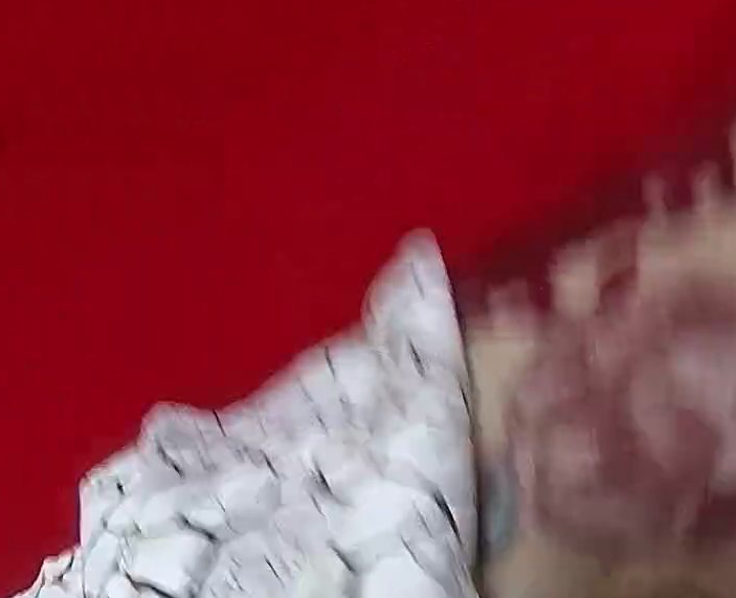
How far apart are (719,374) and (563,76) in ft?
0.70

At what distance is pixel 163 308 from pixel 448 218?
163 mm

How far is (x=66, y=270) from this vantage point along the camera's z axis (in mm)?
357

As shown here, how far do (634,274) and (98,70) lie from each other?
1.034 feet

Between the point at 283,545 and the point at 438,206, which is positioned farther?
the point at 438,206

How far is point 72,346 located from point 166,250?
0.274 ft

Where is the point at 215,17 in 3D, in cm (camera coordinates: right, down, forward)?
(-8.1, -16.7, 33.8)

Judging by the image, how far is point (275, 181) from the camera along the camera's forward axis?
33.9 centimetres

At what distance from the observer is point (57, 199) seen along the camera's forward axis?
35.6 cm

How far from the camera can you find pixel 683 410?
0.477 ft

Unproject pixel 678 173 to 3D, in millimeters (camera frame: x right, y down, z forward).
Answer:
(118, -56, 228)

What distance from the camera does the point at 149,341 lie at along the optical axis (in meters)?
0.35

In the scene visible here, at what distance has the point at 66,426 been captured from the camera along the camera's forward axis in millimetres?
360

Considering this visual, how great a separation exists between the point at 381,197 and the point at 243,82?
0.330 feet

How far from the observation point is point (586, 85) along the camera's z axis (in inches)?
12.14

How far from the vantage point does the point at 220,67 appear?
33.9 centimetres

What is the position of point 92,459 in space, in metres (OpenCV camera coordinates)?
(-0.168, 0.091, 0.357)

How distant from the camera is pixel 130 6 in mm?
346

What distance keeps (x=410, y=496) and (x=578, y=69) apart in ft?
0.83

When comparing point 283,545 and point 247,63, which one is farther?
point 247,63

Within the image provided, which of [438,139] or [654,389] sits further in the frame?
[438,139]
